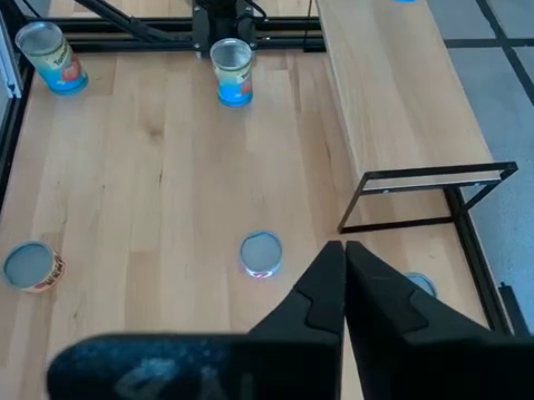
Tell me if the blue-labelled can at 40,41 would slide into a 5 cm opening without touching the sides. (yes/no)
No.

